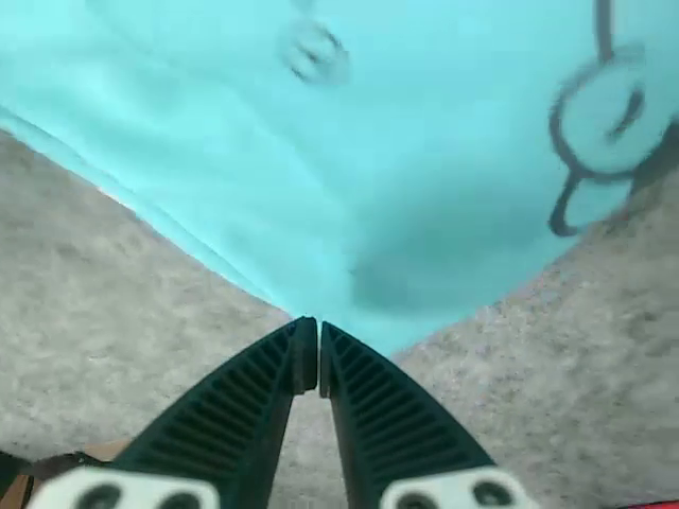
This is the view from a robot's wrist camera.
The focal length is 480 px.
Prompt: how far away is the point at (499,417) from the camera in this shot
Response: 0.203 m

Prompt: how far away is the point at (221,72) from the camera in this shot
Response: 0.131 m

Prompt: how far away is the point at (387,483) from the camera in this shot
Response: 0.079 m

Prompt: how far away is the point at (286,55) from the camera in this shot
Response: 0.127 m

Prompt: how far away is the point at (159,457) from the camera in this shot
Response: 0.081 m

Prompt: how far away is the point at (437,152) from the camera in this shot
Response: 0.137 m

